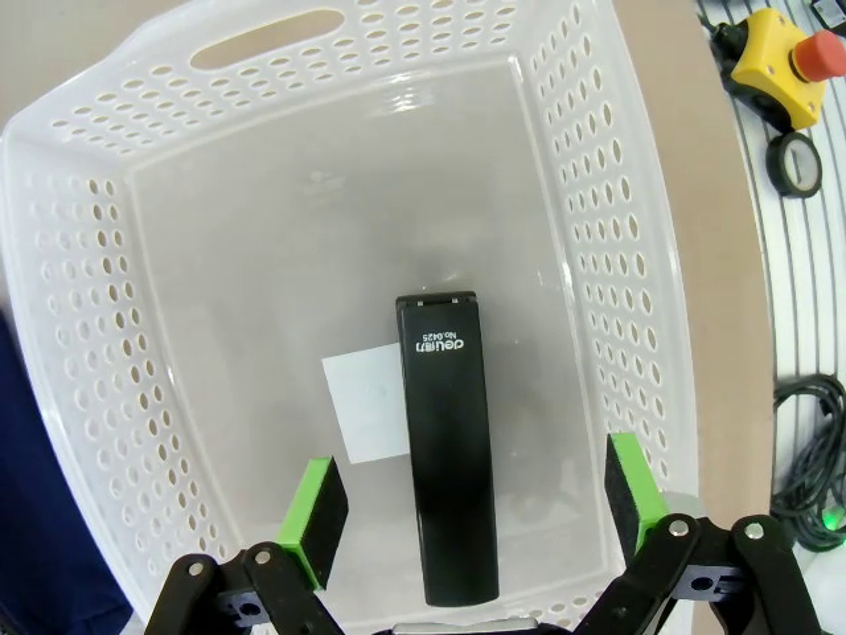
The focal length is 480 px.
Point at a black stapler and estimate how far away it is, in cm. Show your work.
Location: (448, 451)
Edge pixels: (409, 453), (490, 445)
Size in pixels = √((490 - 409)² + (453 - 445)²) = 81 px
Actual size ≈ 2.8 cm
Distance from the camera = focal length · actual size / size in pixels = 480 · 2.8 / 81 = 16.6 cm
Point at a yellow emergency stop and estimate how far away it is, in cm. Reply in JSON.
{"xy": [783, 50], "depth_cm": 25.0}
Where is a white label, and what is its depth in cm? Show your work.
Location: (360, 404)
Edge pixels: (359, 350), (382, 458)
Size in pixels = √((382 - 359)² + (458 - 350)²) = 110 px
Actual size ≈ 5.0 cm
Distance from the camera = focal length · actual size / size in pixels = 480 · 5.0 / 110 = 21.8 cm
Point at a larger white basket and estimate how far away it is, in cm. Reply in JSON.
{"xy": [79, 332], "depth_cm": 15.1}
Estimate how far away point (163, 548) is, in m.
0.166
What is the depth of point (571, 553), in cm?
21.9
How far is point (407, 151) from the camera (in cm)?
18.9
